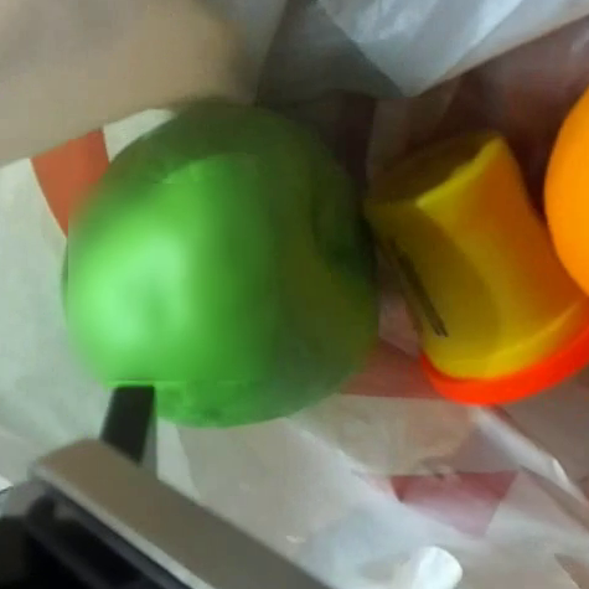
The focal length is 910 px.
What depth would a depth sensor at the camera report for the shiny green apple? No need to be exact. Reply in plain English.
Its depth is about 7 inches.
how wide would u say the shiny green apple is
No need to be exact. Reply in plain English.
Somewhere near 3 inches.
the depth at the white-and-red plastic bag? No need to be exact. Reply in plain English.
Somewhere near 7 inches.
